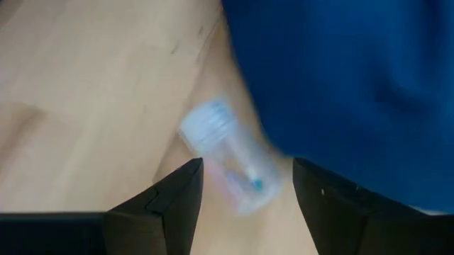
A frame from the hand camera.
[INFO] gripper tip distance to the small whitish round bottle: 41 millimetres.
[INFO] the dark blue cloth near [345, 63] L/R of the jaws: Right.
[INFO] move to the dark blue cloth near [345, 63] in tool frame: 42 millimetres to the right, 48 millimetres up, 9 millimetres forward.
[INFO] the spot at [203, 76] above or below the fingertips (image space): Above.
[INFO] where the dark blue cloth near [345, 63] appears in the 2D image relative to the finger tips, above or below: Above.
